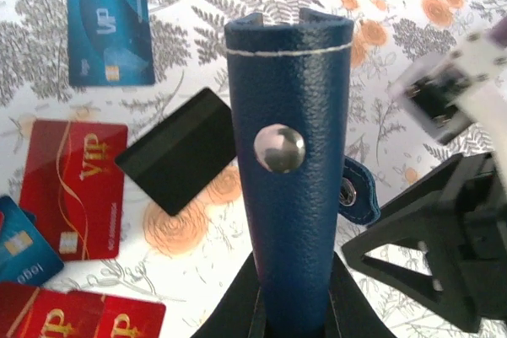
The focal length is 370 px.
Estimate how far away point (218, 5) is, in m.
0.305
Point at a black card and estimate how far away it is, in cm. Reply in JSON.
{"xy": [178, 149], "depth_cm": 24.7}
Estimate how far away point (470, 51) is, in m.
0.153
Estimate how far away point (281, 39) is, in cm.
4.3
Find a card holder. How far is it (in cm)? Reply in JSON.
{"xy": [292, 173], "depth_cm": 4.8}
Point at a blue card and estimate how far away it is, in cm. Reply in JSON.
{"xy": [109, 34], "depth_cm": 26.0}
